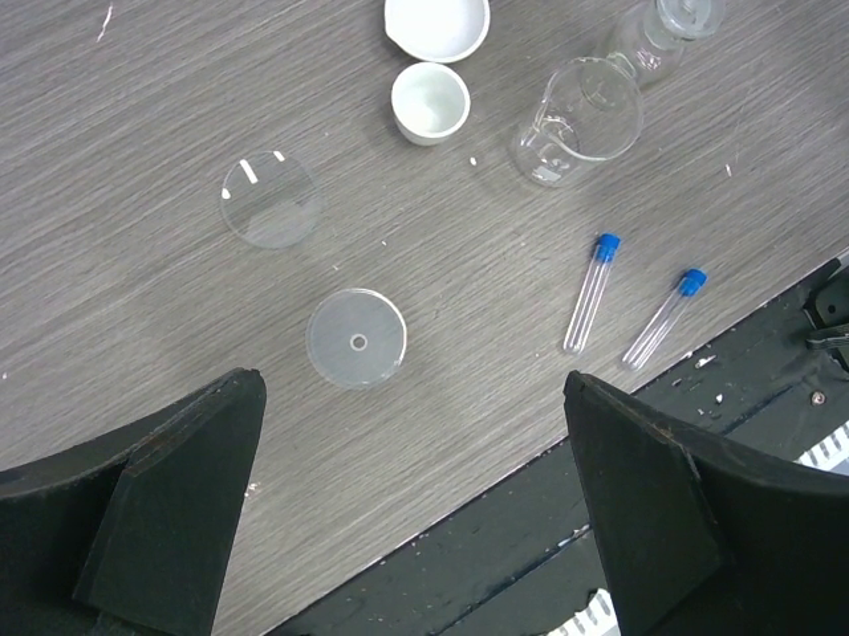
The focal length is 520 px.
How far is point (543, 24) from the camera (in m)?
0.350
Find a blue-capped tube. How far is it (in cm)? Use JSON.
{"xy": [597, 277], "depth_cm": 35.1}
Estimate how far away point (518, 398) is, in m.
0.345
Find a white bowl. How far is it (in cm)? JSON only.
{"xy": [441, 32], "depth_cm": 32.5}
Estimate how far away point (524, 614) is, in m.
0.341
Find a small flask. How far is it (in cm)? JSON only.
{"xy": [646, 43], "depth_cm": 29.1}
